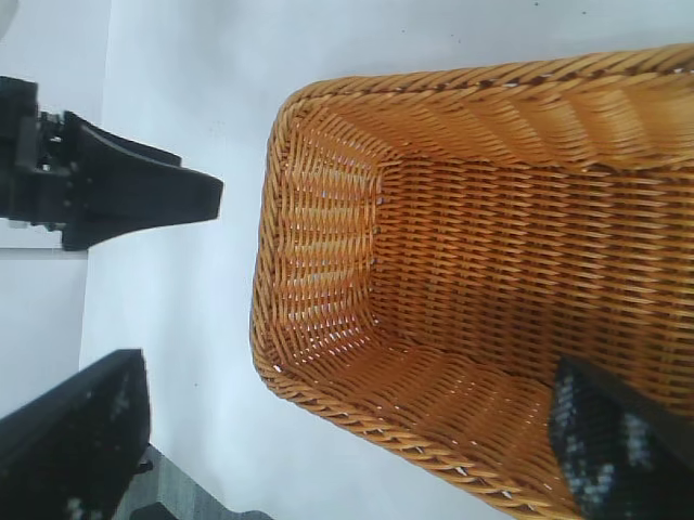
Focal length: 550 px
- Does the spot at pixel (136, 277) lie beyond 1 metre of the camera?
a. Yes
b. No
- b
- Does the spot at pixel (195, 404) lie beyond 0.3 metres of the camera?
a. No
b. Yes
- b
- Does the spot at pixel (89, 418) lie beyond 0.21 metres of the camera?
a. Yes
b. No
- b
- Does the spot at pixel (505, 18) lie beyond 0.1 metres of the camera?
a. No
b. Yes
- b
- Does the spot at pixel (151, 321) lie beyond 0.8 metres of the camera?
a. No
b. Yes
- a
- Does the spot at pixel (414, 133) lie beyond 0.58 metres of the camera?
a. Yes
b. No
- b
